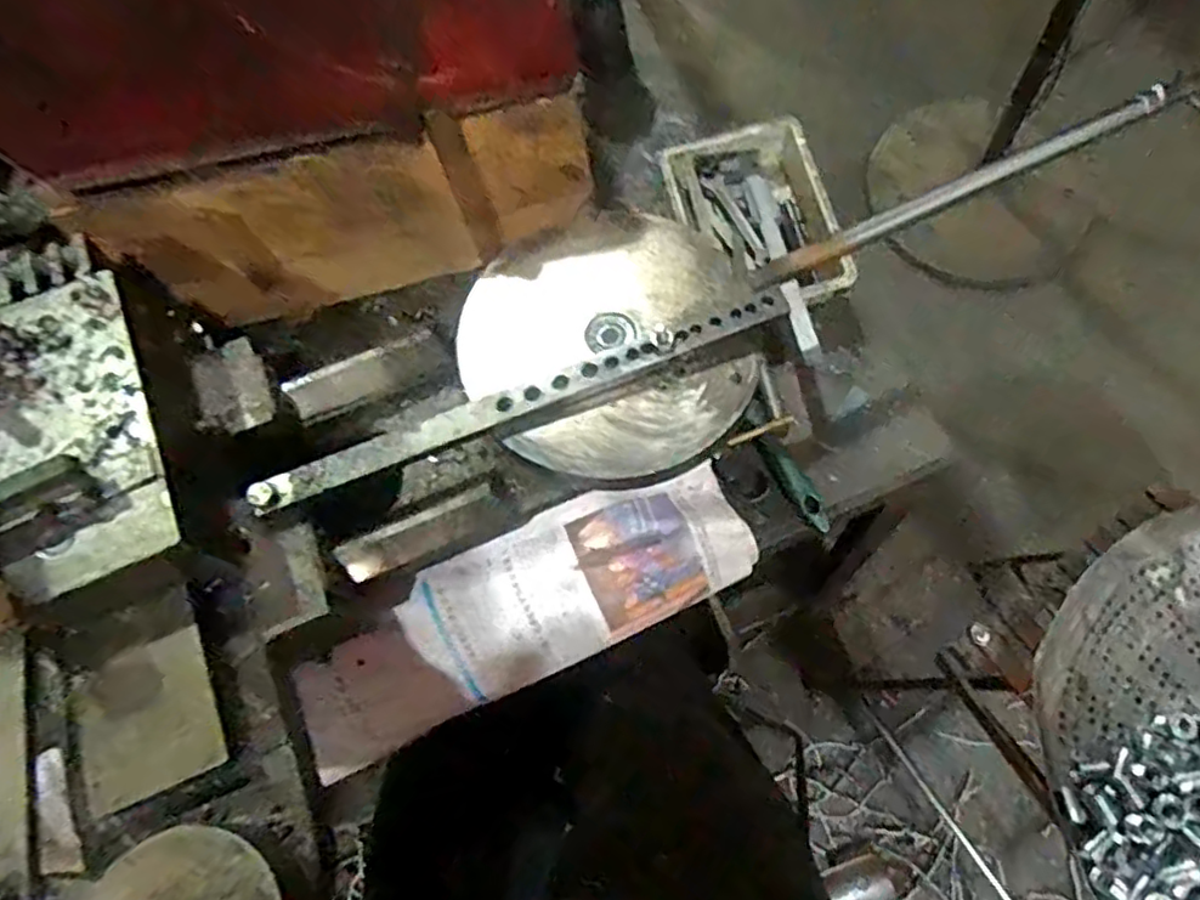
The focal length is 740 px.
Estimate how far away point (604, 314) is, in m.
0.46
